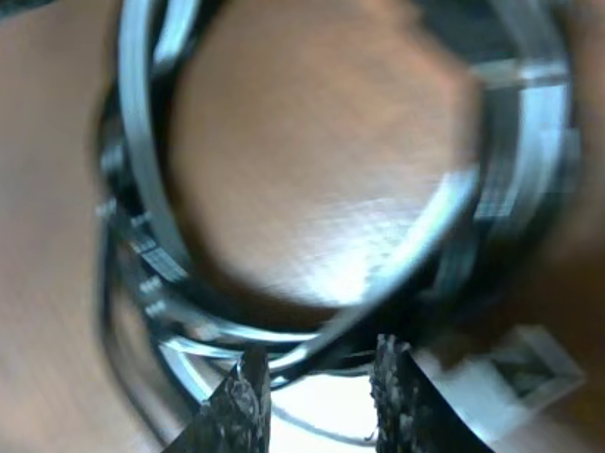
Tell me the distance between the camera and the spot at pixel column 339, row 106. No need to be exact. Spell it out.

Eleven centimetres.

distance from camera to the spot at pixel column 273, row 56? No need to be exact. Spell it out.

Twelve centimetres.

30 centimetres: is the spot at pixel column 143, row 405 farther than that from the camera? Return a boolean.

False

